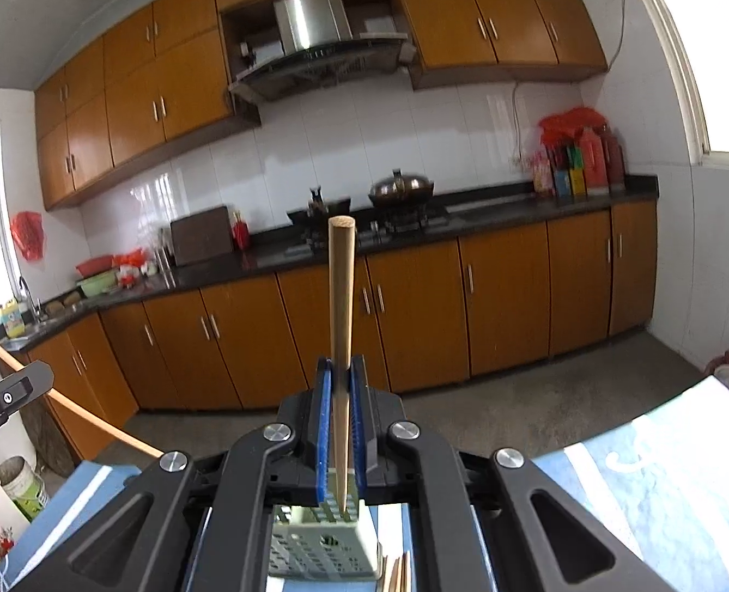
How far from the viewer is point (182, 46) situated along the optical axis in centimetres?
118.7

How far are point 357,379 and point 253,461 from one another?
0.047 meters

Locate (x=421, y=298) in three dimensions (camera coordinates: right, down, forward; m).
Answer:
(0.236, 0.010, 1.385)

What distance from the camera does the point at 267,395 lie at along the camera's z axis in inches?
61.77

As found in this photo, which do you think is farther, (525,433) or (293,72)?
(293,72)

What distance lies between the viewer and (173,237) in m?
1.828

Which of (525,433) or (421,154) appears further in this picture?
(421,154)

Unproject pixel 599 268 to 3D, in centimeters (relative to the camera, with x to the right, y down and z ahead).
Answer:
(111.7, -11.6, 130.6)

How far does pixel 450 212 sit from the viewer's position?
5.354 ft

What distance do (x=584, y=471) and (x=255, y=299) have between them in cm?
132.9

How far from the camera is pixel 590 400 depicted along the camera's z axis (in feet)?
3.873

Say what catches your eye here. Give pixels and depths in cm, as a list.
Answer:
- pale green perforated utensil holder [323, 551]: 24.4 cm

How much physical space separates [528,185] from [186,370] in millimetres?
2153

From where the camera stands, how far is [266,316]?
1.424m

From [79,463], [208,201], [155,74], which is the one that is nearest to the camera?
[79,463]

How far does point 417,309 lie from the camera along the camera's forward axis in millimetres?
1402

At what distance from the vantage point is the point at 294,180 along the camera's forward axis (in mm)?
1785

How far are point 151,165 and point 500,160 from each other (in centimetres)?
211.8
